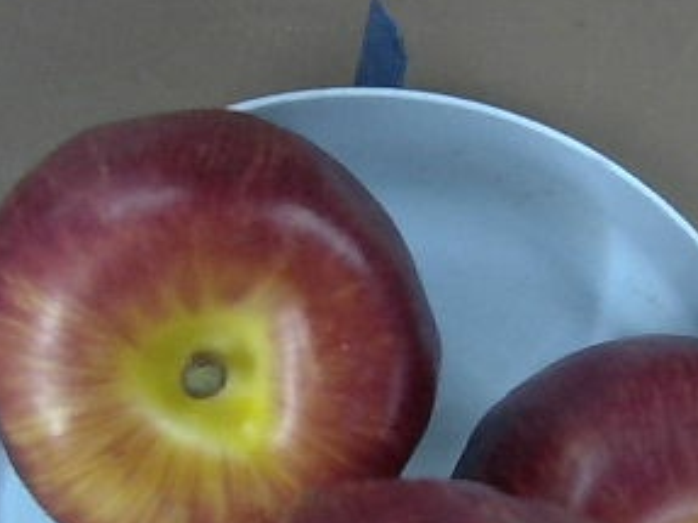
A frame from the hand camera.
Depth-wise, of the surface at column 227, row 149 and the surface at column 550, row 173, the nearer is the surface at column 227, row 149.
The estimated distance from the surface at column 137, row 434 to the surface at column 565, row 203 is 10.1 cm.
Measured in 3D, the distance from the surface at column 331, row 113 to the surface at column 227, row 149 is 4.3 cm.
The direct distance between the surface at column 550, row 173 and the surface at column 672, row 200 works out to 3.4 cm.
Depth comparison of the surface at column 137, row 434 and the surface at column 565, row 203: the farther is the surface at column 565, row 203.
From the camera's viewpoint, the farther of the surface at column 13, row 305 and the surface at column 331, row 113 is the surface at column 331, row 113.
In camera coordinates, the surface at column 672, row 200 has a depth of 23.6 cm.
